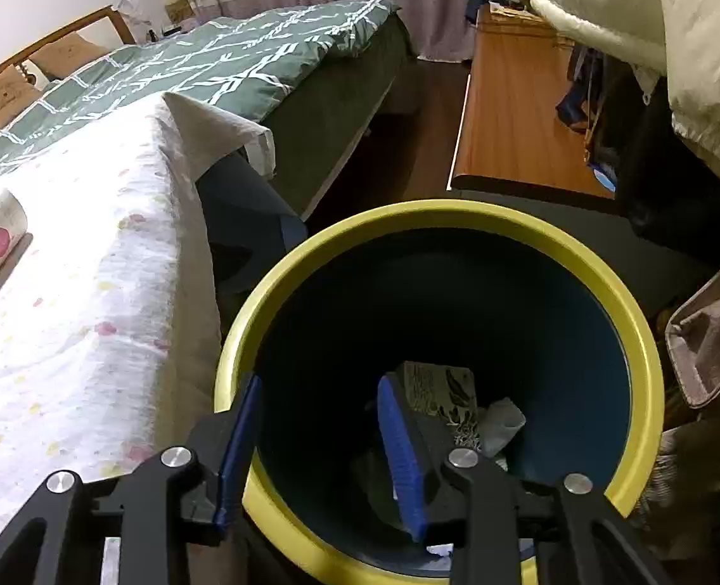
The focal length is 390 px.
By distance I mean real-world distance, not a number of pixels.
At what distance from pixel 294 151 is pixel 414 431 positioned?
96.9cm

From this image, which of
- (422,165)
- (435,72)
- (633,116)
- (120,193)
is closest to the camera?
(120,193)

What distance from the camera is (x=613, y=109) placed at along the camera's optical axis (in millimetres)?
382

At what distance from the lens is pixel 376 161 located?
5.412ft

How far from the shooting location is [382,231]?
25.8cm

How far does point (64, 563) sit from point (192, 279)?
0.697 ft

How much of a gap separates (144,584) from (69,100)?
2.385 meters

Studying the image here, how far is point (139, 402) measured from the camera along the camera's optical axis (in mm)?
140

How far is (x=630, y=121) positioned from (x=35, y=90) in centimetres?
274.6

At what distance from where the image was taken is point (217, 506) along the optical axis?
65mm

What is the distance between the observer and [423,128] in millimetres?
1822

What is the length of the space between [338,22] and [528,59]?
791mm

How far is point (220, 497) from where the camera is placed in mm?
67

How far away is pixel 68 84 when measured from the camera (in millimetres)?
1552

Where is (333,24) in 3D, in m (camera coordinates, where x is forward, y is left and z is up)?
(1.222, 0.075, 1.014)

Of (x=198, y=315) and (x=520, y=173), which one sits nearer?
(x=198, y=315)

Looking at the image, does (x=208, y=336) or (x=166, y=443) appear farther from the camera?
(x=208, y=336)

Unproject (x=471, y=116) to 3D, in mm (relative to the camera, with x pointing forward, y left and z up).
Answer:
(615, -201, 305)

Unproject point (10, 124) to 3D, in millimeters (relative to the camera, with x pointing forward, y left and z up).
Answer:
(1311, 1857, 924)

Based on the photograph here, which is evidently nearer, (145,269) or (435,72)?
(145,269)

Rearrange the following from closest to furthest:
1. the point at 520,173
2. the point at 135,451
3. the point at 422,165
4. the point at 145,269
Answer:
1. the point at 135,451
2. the point at 145,269
3. the point at 520,173
4. the point at 422,165

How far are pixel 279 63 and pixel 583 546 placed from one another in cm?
109.8

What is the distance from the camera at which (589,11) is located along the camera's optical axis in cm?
18.9
